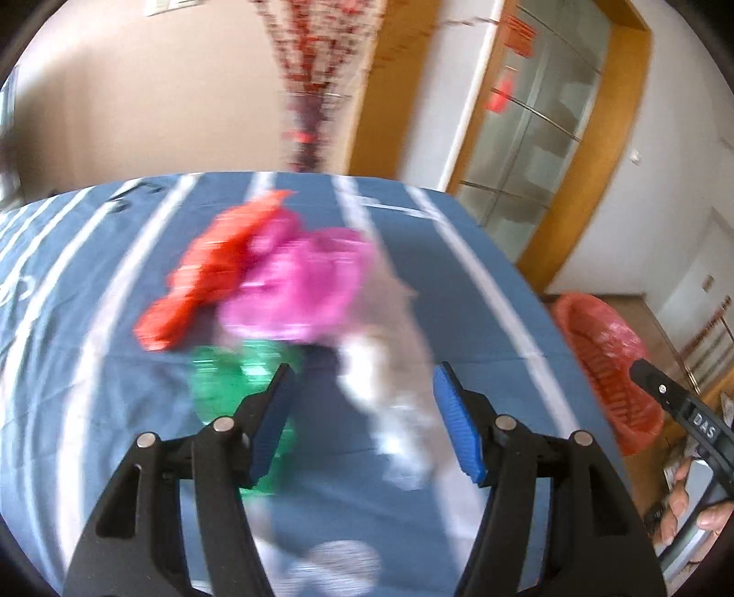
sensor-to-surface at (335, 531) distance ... 11.6 cm
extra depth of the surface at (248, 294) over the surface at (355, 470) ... 3.2 cm
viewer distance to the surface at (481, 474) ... 6.2 cm
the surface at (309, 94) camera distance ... 38.0 cm
